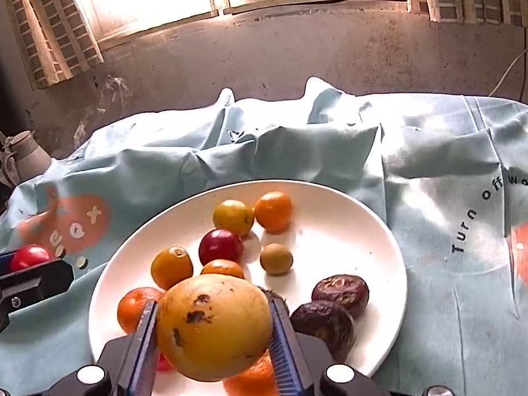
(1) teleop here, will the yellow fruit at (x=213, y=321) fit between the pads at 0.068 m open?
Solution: Yes
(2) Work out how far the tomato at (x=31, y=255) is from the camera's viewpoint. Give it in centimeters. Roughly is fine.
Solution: 17 cm
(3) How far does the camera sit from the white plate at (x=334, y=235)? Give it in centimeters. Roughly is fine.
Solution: 30 cm
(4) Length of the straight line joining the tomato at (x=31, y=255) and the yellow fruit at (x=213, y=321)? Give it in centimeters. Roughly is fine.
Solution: 12 cm
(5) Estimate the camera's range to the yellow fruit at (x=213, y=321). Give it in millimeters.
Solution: 100 mm
